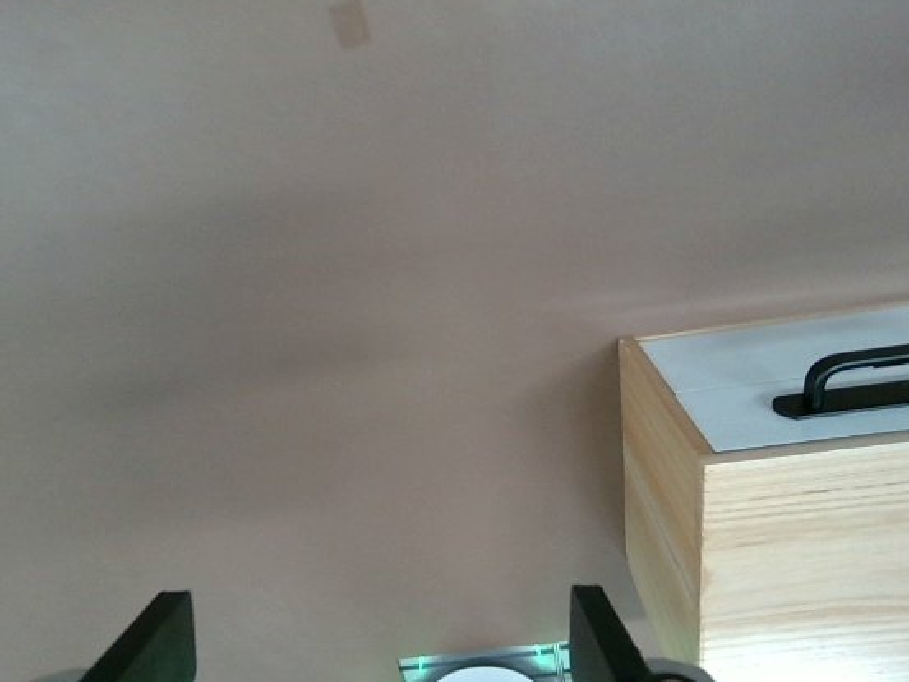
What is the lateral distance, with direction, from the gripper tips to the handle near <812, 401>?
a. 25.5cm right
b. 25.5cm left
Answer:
a.
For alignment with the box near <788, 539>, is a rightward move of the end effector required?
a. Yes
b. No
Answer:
a.
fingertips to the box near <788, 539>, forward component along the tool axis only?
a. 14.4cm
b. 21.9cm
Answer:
b.
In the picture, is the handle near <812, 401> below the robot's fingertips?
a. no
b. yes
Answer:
a.
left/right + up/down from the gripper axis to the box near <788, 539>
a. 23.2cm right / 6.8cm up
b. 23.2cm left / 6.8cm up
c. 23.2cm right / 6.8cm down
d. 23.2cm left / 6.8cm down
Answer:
c.
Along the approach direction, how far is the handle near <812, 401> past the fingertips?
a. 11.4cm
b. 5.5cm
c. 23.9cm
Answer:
c.
